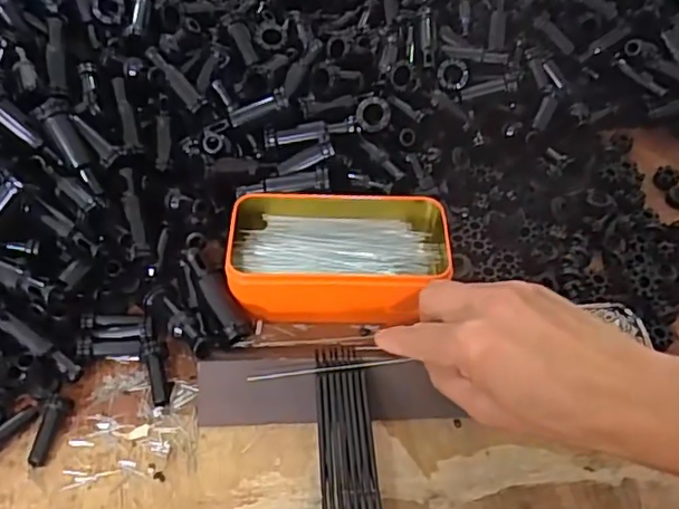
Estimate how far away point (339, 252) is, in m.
0.42
